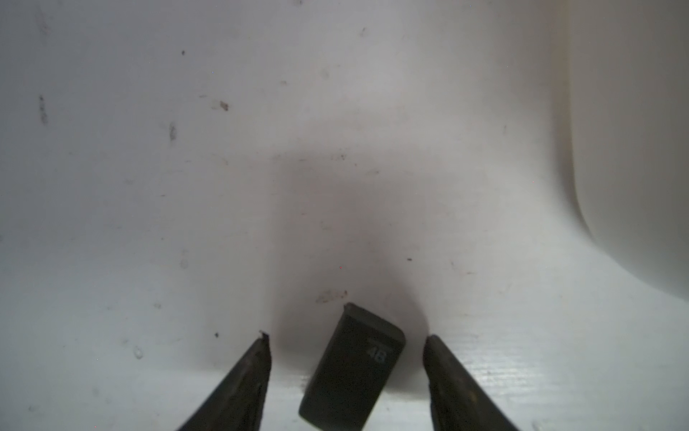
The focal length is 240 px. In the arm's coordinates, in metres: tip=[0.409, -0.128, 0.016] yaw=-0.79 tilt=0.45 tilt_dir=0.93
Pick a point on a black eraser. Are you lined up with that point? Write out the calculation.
Black eraser: pixel (350, 372)
Going straight down, the gripper lands at: (343, 347)
Gap right in the image: about 0.003 m
Gap up in the image: about -0.007 m
Image right, in the arm's axes = (cos(yaw), sin(yaw)) = (cos(-0.79), sin(-0.79)) = (0.704, -0.710)
Image up, in the arm's axes = (-sin(yaw), cos(yaw)) = (0.710, 0.704)
Move = gap right * image right + gap up * image up = 0.003 * (0.704, -0.710) + (-0.007) * (0.710, 0.704) = (-0.003, -0.007) m
New position = tip + move = (0.409, -0.128) + (-0.003, -0.007) = (0.406, -0.135) m
Distance to move = sqrt((-0.003)^2 + (-0.007)^2) = 0.008 m
Lined up (within 0.02 m)? 0.008 < 0.02, so yes
